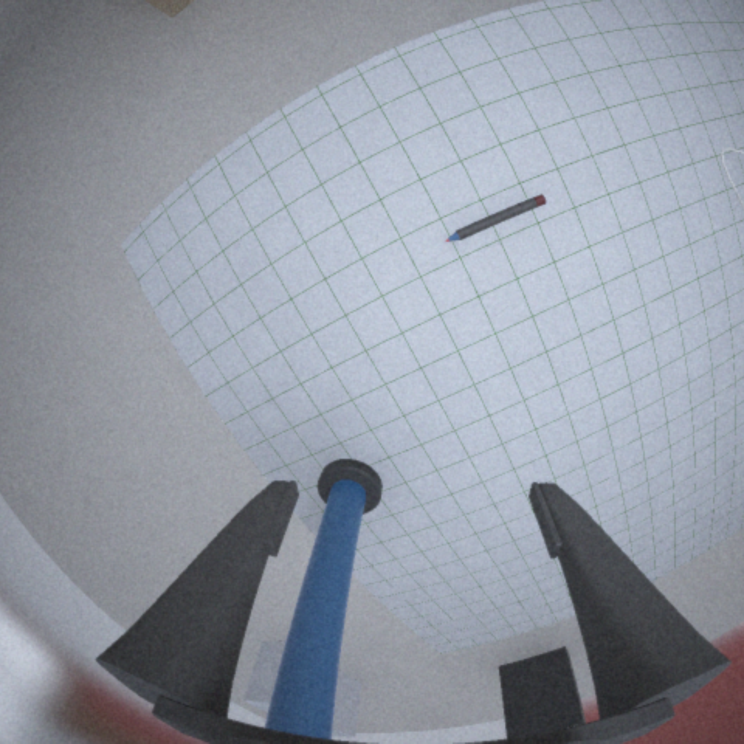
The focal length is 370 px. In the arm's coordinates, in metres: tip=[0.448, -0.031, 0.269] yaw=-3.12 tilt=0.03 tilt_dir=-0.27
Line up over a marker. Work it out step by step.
Marker: pixel (498, 217)
Going straight down, the gripper lands at: (422, 310)
Offset right in the image ≈ 0.077 m
Offset up in the image ≈ 0.104 m
Image right, in the arm's axes = (cos(yaw), sin(yaw)) = (cos(-3.12), sin(-3.12)) = (-1.000, -0.022)
Image up, in the arm's axes = (-sin(yaw), cos(yaw)) = (0.022, -1.000)
Move = offset right * image right + offset up * image up = 0.077 * (-1.000, -0.022) + 0.104 * (0.022, -1.000) = (-0.075, -0.106) m
Goal = tip + move = (0.448, -0.031) + (-0.075, -0.106) = (0.373, -0.137) m
Length of the move = sqrt((-0.075)^2 + (-0.106)^2) = 0.130 m
Lined up before moving (within 0.02 m)? 0.130 >= 0.02, so no
